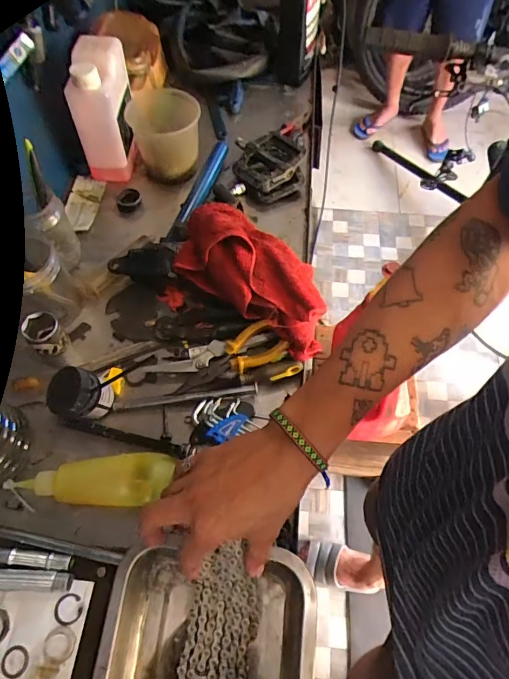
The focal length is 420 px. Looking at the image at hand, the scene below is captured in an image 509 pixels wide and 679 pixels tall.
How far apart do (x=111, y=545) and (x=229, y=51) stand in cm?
86.6

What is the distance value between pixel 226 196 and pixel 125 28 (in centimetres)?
31.8

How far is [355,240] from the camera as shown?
5.994 ft

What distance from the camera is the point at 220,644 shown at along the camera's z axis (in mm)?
391

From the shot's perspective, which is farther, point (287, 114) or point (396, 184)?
point (396, 184)

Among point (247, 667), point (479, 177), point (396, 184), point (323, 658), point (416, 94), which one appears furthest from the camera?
point (416, 94)

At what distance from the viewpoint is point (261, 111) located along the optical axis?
31.09 inches

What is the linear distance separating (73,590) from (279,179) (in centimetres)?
61.8

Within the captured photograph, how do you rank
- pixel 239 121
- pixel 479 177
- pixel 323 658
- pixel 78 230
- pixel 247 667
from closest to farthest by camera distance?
pixel 247 667 → pixel 78 230 → pixel 239 121 → pixel 323 658 → pixel 479 177

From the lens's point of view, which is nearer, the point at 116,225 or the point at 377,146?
the point at 116,225

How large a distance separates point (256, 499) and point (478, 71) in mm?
714

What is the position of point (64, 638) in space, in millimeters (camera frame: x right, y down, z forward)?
(-186, 293, 409)

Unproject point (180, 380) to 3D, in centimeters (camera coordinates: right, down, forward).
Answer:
(-9.6, 5.3, 54.1)

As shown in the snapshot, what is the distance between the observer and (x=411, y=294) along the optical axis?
32.2 cm

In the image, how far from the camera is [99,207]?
0.683 meters

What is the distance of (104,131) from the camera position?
62.7 cm

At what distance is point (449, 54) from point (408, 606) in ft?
2.537

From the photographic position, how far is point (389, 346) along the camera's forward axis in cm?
32.4

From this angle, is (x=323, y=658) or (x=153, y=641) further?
(x=323, y=658)

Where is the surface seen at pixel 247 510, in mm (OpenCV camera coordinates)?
(-6, 133, 325)

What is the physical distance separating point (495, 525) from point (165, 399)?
359mm

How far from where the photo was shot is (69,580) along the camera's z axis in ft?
1.400

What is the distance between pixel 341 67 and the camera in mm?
2231
